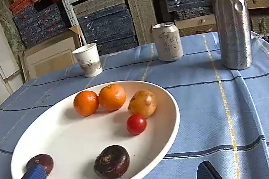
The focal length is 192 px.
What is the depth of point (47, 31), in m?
1.453
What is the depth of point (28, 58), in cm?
146.3
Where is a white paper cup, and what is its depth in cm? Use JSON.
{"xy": [88, 60], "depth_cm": 50.6}
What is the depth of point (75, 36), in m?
1.297
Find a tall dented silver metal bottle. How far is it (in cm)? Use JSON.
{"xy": [232, 23], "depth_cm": 28.6}
